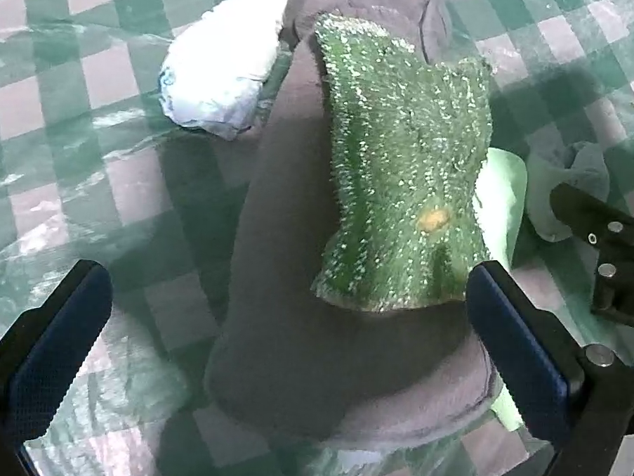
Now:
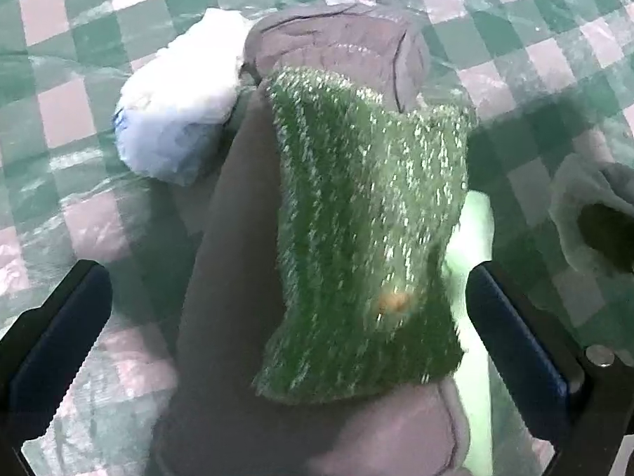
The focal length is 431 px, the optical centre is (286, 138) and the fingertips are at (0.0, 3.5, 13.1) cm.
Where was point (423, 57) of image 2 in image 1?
[445, 23]
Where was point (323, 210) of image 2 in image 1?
[371, 131]
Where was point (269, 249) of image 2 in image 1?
[322, 167]
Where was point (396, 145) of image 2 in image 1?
[428, 87]
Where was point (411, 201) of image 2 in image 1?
[445, 132]
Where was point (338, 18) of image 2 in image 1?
out of view
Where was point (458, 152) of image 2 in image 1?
[482, 96]
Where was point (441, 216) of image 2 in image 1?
[472, 149]
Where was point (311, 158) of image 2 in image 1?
[358, 88]
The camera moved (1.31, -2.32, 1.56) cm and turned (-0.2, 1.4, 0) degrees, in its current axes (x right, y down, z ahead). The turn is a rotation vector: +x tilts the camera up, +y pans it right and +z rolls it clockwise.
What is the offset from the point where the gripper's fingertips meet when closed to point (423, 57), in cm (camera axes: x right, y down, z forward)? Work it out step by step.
In image 1: (445, 23)
Lens distortion: too large to triangulate
Estimated depth ≈ 20.0 cm
Right of the camera ≈ 6.6 cm
Down from the camera ≈ -3.9 cm
From the fingertips = (right, down, depth) - fingertips = (6.6, -3.9, 20.0) - (0.0, 3.5, 13.1) = (6.6, -7.4, 6.9) cm
If I closed now, would that point be between the fingertips? no
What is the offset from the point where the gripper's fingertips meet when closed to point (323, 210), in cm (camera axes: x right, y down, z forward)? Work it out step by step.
In image 1: (371, 131)
Lens distortion: small
Corrected for the turn = (371, 131) rotated by (0.2, -1.4, 0) degrees = (360, 130)
Disparity in y = 130 - 210 = -80 px
Pixels from centre = 130 - 138 = -8 px
Depth = (focal length * move down - pixels from centre * move ahead) / disparity = (431 * (-2.32) - (-8) * 1.56) / (-80) = (-999.92 - (-12.48)) / (-80) = -987.44 / (-80) = 12.3 cm
Right of the camera = (x - centre x) * depth / focal length = (323 - 286) * 12.3 / 431 = 1.1 cm
Down from the camera = (y - centre y) * depth / focal length = (210 - 138) * 12.3 / 431 = 2.1 cm
From the fingertips = (right, down, depth) - fingertips = (1.1, 2.1, 12.3) - (0.0, 3.5, 13.1) = (1.1, -1.4, -0.8) cm
If I closed now, would that point be between the fingertips? maybe
